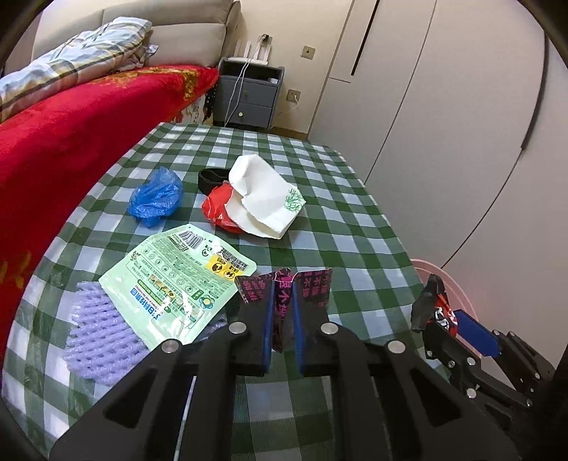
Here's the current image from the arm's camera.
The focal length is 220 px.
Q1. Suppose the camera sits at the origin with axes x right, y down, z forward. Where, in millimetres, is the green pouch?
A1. -82, 38, 152

